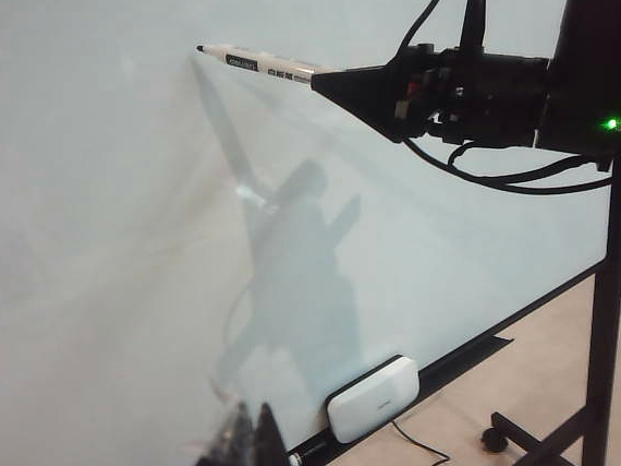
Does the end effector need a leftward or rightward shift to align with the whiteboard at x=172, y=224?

The whiteboard at x=172, y=224? left.

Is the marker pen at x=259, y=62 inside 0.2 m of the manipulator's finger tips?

No.

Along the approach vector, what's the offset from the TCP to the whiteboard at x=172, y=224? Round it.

I'd say 13 in.

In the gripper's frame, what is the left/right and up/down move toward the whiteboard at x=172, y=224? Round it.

It's 4 in to the left and 5 in down in the gripper's frame.

